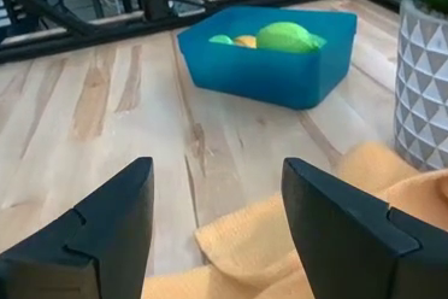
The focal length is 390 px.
The tupperware, relative to the gripper: left side or right side? -> right
Distance of the tupperware from the lens (inches)? Number only. -> 15.8
